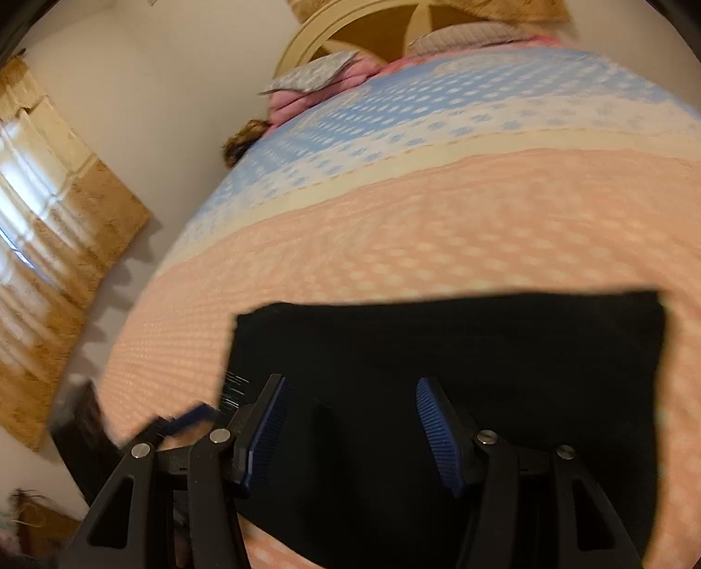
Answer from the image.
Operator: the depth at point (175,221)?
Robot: 156.3 cm
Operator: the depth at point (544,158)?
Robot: 22.9 cm
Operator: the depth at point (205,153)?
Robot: 177.9 cm
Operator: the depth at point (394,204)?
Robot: 29.7 cm
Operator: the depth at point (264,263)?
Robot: 37.9 cm
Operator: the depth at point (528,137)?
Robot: 27.3 cm
